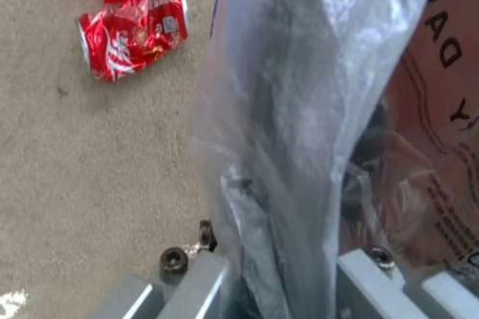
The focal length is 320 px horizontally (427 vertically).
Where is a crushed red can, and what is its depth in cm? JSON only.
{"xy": [125, 37], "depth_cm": 37.6}
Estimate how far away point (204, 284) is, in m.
0.083
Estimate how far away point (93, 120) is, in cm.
38.2
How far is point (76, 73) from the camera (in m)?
0.377
